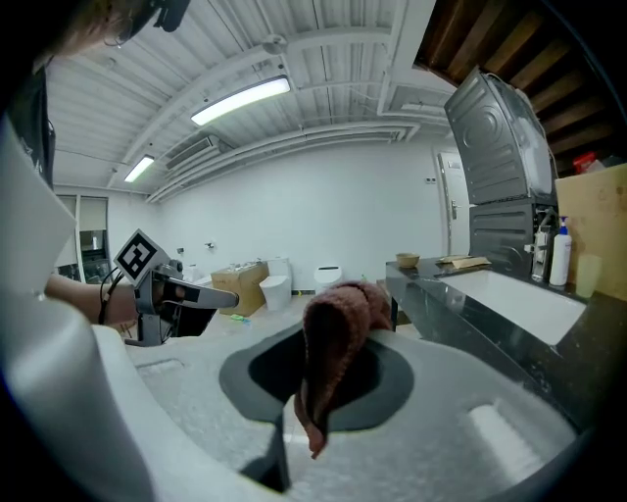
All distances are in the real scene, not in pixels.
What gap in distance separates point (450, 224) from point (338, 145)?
2.400 metres

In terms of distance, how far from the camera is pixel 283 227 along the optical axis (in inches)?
99.95

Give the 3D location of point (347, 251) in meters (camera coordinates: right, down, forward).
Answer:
(0.502, 0.079, 2.427)

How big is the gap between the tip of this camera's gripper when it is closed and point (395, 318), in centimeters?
82.4

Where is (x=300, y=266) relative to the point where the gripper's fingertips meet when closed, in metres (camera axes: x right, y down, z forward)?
(-0.285, 0.287, 2.451)

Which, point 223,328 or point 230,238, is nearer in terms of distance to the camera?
point 223,328

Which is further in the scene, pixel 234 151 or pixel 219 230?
pixel 219 230

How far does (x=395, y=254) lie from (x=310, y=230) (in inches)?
58.81

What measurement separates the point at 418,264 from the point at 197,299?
0.798 metres

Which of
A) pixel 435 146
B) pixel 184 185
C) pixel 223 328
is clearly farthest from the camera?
pixel 184 185

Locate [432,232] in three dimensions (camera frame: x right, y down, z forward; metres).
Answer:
(2.005, -0.240, 2.194)

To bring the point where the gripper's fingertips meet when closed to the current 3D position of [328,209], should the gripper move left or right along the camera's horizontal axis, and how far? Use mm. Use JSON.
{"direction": "right", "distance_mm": 200}

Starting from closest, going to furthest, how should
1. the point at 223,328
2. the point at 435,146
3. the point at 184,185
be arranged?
the point at 223,328, the point at 435,146, the point at 184,185

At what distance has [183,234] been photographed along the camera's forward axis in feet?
9.647

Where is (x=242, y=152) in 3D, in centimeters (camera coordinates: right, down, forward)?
(-132.2, -167.2, 221.1)

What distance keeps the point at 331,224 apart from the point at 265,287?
1434 mm

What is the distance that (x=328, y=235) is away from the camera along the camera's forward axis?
2.445 meters

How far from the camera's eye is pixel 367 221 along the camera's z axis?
2.339m

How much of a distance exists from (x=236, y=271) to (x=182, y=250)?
2.458 meters

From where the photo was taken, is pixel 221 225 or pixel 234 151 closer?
pixel 234 151

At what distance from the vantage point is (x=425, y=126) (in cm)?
187.3

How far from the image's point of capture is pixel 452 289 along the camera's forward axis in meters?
0.330

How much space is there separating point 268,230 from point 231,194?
1136mm

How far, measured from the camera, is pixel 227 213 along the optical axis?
2.692 meters

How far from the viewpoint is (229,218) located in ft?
8.833

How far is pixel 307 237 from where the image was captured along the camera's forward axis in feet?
8.189

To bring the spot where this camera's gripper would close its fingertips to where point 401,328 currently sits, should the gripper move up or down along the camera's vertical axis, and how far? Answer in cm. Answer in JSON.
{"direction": "down", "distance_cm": 82.5}
